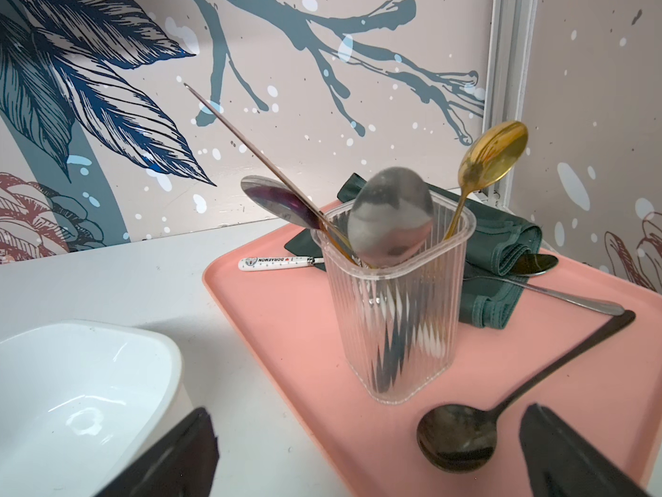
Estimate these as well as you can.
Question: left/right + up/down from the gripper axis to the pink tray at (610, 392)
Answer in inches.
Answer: right 6.5, down 3.7

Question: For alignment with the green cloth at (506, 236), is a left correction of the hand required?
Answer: no

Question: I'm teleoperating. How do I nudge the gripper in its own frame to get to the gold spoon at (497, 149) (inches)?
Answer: right 3.2, up 1.8, forward 5.6

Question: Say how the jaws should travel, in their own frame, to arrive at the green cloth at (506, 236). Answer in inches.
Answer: right 5.4, down 2.0, forward 8.8

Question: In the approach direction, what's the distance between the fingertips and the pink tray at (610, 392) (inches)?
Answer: 3.5

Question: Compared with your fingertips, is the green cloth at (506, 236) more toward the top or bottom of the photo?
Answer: top

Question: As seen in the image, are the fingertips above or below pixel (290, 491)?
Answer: above

